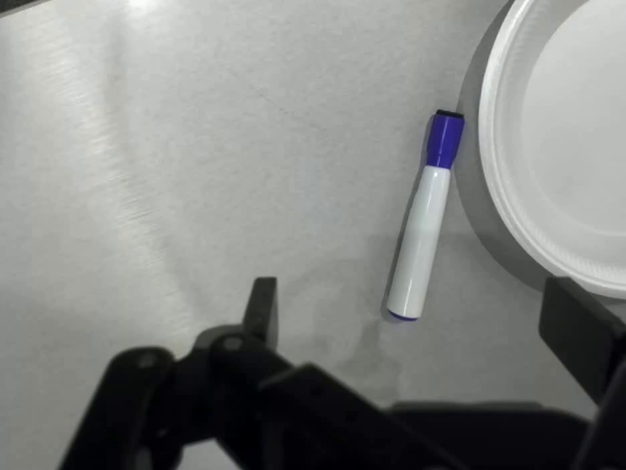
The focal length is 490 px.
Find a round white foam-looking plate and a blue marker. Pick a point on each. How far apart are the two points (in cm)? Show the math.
Round white foam-looking plate: at (608, 100), depth: about 30.1 cm
Blue marker: at (412, 271), depth: about 30.4 cm
Offset across the image: about 15.9 cm
Depth offset = 30.4 - 30.1 = 0.3 cm
Distance = sqrt(offset across the image^2 + depth offset^2) = sqrt(15.9^2 + 0.3^2) = 15.9 cm
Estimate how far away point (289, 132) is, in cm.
29.2
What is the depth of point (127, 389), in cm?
9.9
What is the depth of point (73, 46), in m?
0.276
